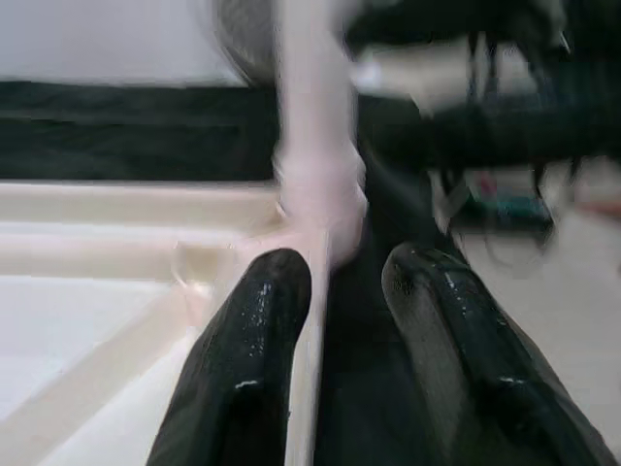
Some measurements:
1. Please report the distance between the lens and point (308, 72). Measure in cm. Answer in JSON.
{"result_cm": 18.3}
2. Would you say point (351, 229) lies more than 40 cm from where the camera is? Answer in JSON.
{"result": false}
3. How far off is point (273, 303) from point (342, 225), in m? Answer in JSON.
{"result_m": 0.156}
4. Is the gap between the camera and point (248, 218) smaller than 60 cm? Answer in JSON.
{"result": true}
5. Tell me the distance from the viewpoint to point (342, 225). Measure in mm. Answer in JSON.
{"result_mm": 226}
